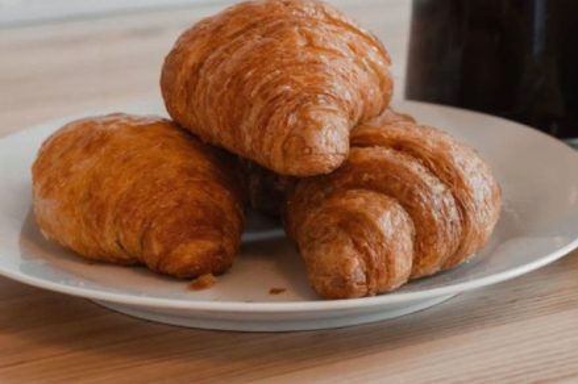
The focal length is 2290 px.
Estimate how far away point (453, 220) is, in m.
0.79
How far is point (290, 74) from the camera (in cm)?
79.7
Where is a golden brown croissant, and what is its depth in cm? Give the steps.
Location: (277, 82)
Edge pixels: (161, 76), (390, 87)
Span in pixels = √((390 - 161)² + (87 - 76)²) = 229 px
Real span ≈ 8.1 cm
Depth = focal length × real span / span in pixels = 2290 × 8.1 / 229 = 81.0 cm
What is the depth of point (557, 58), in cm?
92.1
